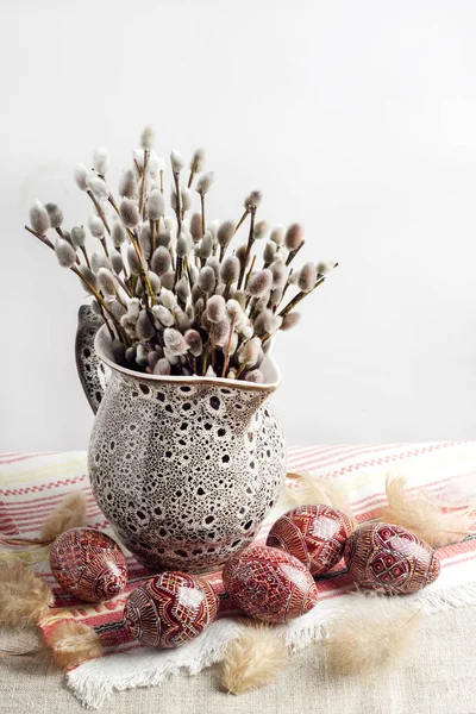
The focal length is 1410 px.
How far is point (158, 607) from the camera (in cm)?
78.7
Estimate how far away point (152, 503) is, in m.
0.824
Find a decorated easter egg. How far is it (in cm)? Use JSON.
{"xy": [269, 584], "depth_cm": 80.7}
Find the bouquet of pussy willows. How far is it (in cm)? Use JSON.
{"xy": [180, 267], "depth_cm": 81.5}
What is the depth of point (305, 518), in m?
0.865
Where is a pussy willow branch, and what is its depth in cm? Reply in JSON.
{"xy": [86, 285], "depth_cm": 80.3}
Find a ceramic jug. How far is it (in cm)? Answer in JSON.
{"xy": [179, 456], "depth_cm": 81.6}
